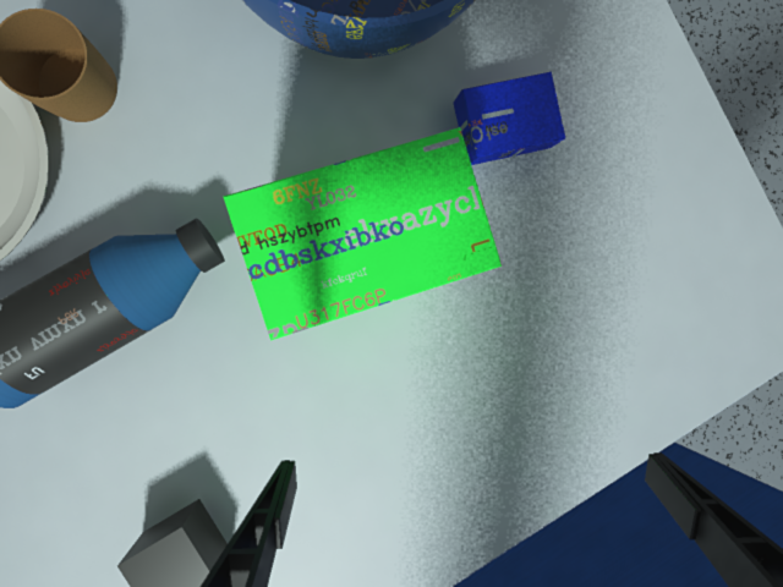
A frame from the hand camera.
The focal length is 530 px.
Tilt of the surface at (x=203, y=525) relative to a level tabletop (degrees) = 90
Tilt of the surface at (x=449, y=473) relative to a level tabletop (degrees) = 0
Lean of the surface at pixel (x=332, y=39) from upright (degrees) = 8
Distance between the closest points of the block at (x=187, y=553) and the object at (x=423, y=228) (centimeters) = 13
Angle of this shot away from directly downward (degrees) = 7
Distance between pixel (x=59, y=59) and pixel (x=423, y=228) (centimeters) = 27
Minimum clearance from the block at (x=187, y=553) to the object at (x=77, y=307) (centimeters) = 11
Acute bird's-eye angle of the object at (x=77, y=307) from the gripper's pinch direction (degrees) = 30
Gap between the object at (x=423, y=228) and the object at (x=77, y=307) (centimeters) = 3
